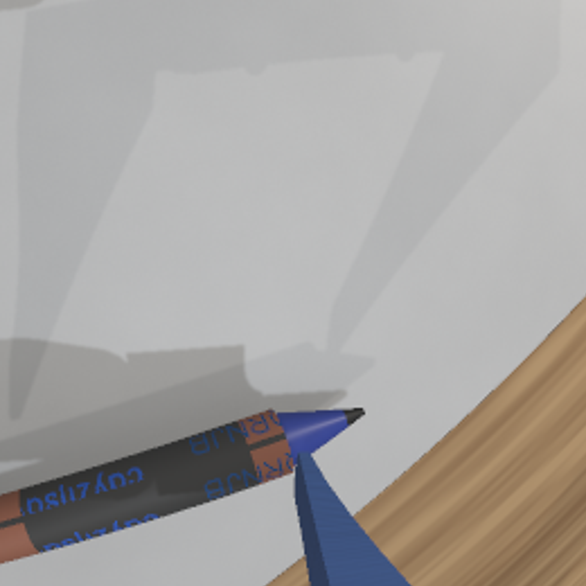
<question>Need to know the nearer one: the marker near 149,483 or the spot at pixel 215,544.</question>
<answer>the marker near 149,483</answer>
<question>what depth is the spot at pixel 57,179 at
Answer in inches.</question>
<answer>~5.4 inches</answer>
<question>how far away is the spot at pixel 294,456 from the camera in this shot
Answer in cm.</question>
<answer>~15.1 centimeters</answer>
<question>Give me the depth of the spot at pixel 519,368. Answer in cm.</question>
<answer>~18.6 centimeters</answer>
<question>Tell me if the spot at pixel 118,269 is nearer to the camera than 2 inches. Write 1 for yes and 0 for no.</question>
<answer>0</answer>
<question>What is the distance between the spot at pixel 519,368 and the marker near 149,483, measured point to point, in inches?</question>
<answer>~4.5 inches</answer>
